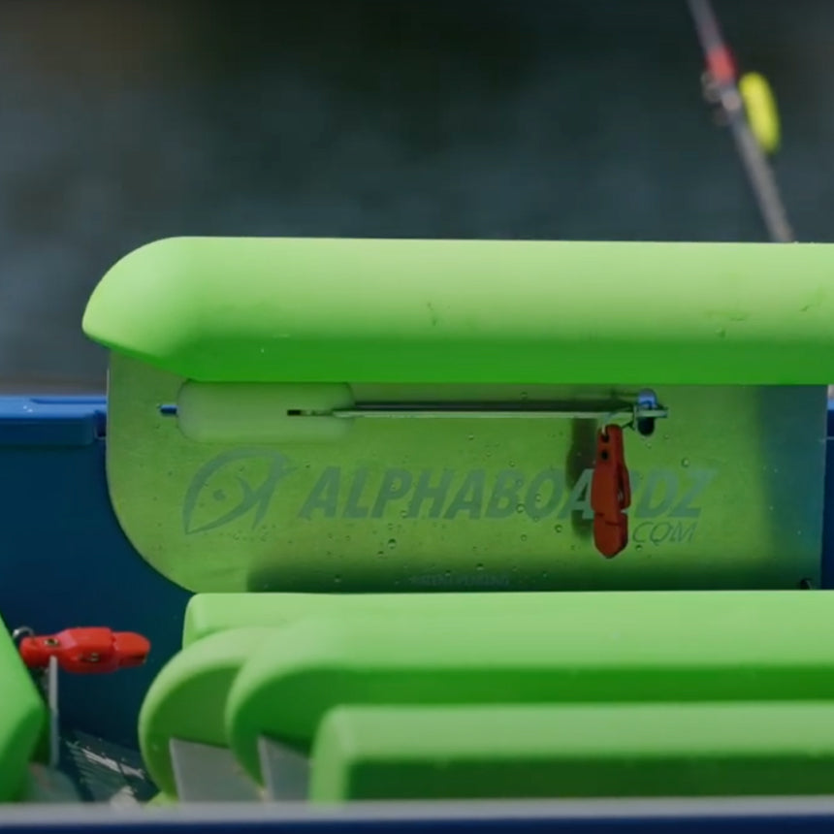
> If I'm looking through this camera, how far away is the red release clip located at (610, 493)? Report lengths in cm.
125.7 centimeters
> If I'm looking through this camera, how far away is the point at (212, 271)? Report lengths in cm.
118.8 centimeters
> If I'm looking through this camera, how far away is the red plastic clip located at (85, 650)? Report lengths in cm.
120.6 centimeters
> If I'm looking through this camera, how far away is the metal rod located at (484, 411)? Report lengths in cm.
125.0 centimeters
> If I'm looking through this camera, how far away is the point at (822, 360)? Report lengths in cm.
123.4 centimeters
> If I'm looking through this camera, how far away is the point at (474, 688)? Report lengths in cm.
105.3 centimeters
